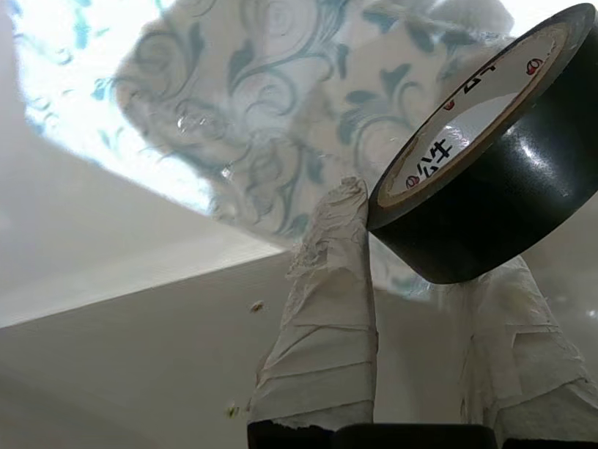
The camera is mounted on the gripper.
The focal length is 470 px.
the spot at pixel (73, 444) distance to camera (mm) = 276
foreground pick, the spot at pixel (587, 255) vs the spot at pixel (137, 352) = spot at pixel (587, 255)
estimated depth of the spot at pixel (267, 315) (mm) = 275
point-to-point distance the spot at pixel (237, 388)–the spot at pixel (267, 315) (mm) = 43
